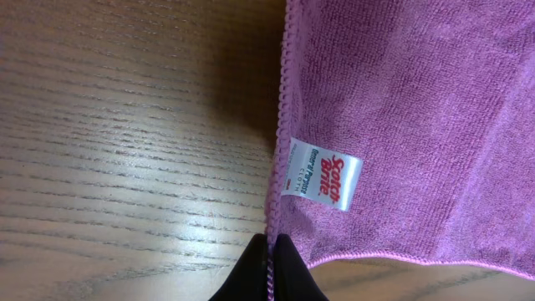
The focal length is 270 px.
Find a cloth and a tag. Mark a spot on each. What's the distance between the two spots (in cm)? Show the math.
Cloth: at (407, 87), depth: about 13.0 cm
Tag: at (323, 170), depth: about 13.4 cm
Offset in the image plane: about 5.7 cm
Depth offset = 13.4 - 13.0 = 0.4 cm
Straight-line distance = sqrt(offset in the image plane^2 + depth offset^2) = sqrt(5.7^2 + 0.4^2) = 5.7 cm
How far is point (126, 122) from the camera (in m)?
0.119
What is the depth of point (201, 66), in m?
0.117
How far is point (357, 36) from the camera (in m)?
0.121
